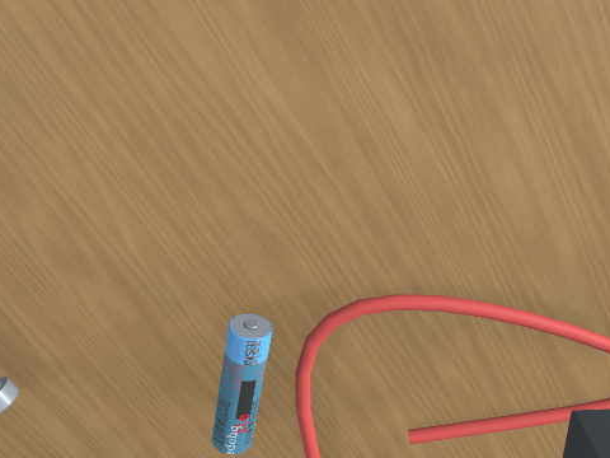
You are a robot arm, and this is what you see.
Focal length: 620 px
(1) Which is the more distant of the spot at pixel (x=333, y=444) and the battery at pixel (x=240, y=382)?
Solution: The spot at pixel (x=333, y=444).
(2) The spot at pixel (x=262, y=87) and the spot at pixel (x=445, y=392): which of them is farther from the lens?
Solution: The spot at pixel (x=445, y=392).
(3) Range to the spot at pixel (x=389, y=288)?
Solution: Around 20.6 centimetres.
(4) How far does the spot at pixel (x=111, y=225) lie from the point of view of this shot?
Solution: Around 19.5 centimetres.
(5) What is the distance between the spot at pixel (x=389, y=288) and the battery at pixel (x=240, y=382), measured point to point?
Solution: Around 5.8 centimetres.
